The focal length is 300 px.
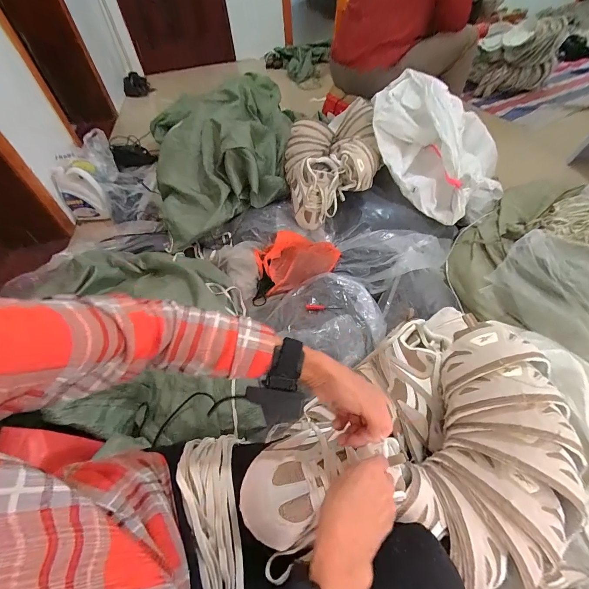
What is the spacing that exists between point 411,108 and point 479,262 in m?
0.600

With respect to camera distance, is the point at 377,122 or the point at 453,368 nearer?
the point at 453,368

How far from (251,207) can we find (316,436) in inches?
33.00

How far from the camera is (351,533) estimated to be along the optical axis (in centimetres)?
26.6

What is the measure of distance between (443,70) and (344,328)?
145.6 centimetres

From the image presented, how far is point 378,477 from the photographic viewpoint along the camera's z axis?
11.78 inches

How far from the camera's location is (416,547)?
1.095ft

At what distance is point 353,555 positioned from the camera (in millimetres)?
258

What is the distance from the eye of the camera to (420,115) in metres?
1.071

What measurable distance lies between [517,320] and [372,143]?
2.399 ft

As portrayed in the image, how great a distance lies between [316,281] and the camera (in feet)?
2.889

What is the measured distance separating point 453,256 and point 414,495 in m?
0.807

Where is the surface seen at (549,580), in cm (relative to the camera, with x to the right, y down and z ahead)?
(40.2, 45.0, 47.6)

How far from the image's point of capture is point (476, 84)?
218.8 cm

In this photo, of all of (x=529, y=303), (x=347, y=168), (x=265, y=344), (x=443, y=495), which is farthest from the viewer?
(x=347, y=168)

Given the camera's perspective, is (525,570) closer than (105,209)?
Yes

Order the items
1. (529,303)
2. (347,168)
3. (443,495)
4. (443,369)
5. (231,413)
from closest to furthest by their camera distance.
(443,495) < (443,369) < (231,413) < (529,303) < (347,168)

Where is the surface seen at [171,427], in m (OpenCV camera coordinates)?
(-0.266, 0.288, 0.653)

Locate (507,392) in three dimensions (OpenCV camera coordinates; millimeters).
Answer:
(297, 137, 423)

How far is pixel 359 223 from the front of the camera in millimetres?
1040

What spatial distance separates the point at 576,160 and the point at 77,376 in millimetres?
2183

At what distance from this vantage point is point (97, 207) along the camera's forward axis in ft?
4.373

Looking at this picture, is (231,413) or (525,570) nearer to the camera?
(525,570)
